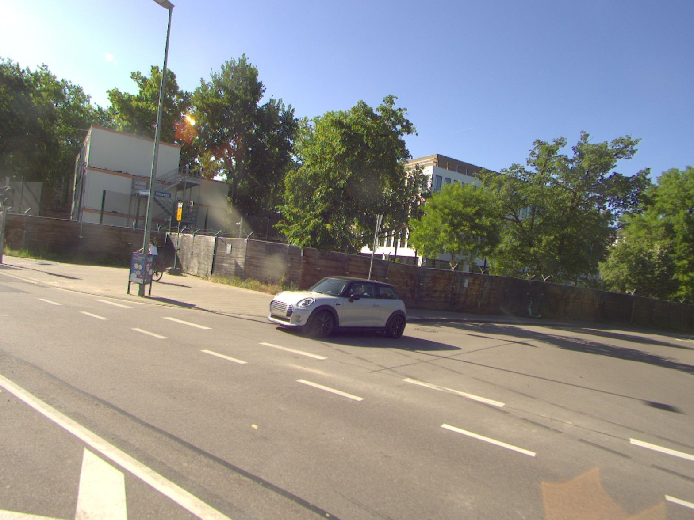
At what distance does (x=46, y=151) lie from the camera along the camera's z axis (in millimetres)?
40069

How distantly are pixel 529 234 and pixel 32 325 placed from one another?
32968 millimetres

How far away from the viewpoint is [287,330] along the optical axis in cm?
1036

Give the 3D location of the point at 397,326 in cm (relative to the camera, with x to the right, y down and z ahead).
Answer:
(132, 169, 1159)

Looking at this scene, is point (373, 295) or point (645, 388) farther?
point (373, 295)

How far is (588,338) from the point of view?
20.0 m

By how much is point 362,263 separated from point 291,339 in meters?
11.5

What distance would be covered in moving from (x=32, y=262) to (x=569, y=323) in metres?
30.7

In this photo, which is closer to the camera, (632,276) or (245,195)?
(632,276)

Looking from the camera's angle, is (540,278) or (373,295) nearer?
(373,295)

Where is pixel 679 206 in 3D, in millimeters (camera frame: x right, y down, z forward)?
(38490, -6012, 52966)

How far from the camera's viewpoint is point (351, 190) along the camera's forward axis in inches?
765

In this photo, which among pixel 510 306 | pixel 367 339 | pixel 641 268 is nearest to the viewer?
pixel 367 339

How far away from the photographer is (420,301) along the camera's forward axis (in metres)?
23.0

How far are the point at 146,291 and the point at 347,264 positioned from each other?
8.93 meters

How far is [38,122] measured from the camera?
3820cm

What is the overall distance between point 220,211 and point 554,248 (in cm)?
3288

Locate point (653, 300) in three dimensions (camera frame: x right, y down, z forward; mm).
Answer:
(23567, 3057, 34828)

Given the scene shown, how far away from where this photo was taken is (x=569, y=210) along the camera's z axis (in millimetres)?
32058

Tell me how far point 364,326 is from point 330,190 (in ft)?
31.7

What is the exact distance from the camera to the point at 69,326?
7.31 meters

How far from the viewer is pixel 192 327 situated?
29.8 feet

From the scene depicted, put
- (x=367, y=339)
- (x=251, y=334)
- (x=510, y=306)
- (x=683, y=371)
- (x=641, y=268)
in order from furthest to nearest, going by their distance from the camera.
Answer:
1. (x=641, y=268)
2. (x=510, y=306)
3. (x=683, y=371)
4. (x=367, y=339)
5. (x=251, y=334)
